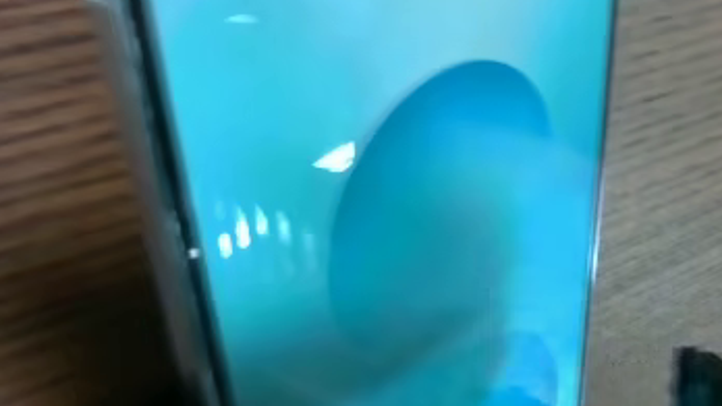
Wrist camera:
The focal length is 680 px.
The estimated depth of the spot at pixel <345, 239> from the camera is 8 centimetres.
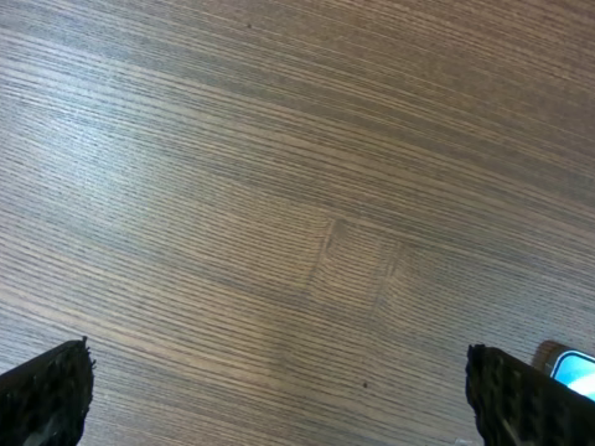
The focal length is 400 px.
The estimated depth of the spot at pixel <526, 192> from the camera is 22 centimetres.
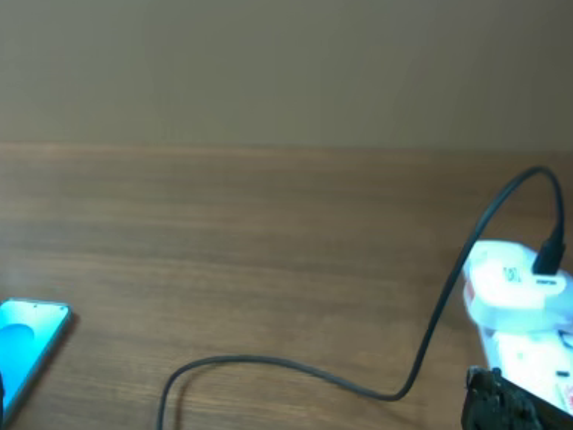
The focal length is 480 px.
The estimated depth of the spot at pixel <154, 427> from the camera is 32 centimetres.
